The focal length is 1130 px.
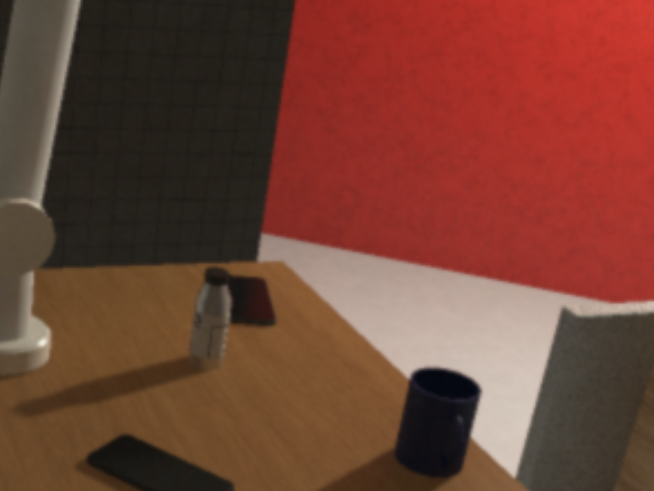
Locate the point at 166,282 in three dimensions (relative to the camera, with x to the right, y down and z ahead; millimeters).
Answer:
(-233, 53, 1631)

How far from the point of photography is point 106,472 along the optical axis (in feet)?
3.73

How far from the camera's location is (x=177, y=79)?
171.3 centimetres

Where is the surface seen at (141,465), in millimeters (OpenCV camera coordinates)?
(-192, 228, 1150)

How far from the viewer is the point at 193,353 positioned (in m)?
1.39

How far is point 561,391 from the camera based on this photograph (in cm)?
246.9

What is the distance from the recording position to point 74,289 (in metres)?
1.56

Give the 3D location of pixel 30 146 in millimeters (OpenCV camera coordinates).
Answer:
(-325, -109, 1228)

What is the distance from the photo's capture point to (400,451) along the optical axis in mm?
1257

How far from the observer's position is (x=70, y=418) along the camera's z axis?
1229 mm

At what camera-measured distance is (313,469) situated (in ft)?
3.99

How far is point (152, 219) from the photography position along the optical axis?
1781mm
